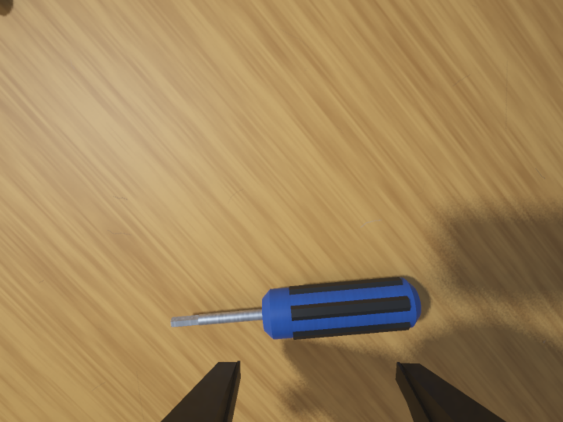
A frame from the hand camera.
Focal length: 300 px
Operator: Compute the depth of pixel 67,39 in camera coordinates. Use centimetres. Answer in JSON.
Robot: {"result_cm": 10.7}
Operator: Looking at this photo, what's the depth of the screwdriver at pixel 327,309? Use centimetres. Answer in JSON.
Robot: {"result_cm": 10.1}
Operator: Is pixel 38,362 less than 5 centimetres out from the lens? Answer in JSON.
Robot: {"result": false}
